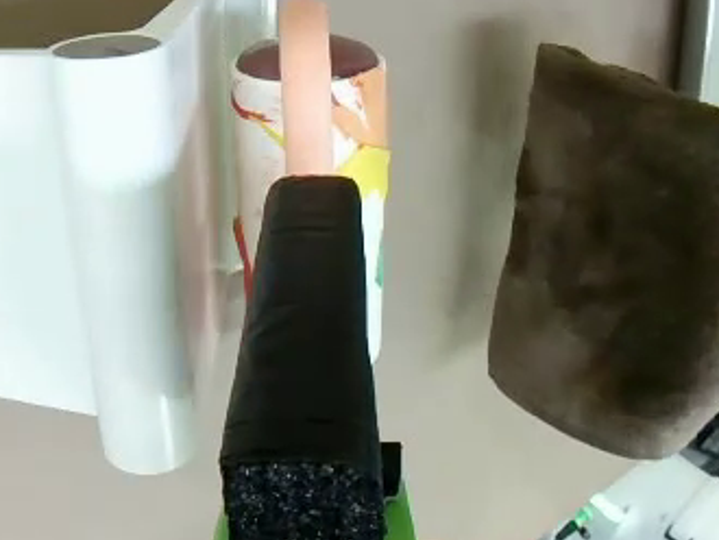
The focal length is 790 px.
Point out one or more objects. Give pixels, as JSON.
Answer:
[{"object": "lint roller", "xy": [351, 166]}]

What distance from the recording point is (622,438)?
1.101 ft

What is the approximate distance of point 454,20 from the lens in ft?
1.05

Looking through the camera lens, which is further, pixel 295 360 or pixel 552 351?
pixel 552 351

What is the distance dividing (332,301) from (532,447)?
16.76 inches

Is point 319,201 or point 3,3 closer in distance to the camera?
point 319,201

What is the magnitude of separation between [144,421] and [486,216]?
0.24 metres

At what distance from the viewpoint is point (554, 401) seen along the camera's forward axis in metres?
0.35

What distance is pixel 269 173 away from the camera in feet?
0.61

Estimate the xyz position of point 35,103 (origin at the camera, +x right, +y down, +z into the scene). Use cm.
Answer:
(-7.3, -3.8, 16.6)

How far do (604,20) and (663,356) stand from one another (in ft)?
0.58

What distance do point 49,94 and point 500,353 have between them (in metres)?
0.26

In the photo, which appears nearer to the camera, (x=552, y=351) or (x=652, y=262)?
(x=652, y=262)

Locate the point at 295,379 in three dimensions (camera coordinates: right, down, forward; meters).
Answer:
(-0.009, 0.015, 0.108)

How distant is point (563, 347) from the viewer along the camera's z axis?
342 mm

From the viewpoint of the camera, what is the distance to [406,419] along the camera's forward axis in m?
0.41

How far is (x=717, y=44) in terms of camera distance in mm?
470

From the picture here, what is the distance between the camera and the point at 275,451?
0.10 m
